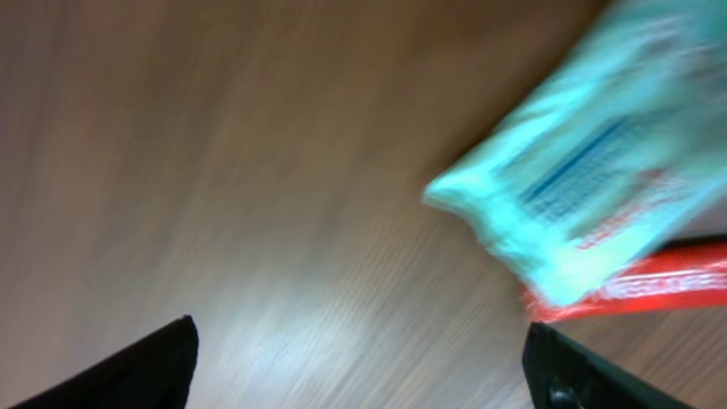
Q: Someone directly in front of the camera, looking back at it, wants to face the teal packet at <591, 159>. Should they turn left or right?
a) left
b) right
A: a)
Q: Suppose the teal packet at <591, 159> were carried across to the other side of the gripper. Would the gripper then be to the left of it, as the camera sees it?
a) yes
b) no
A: b)
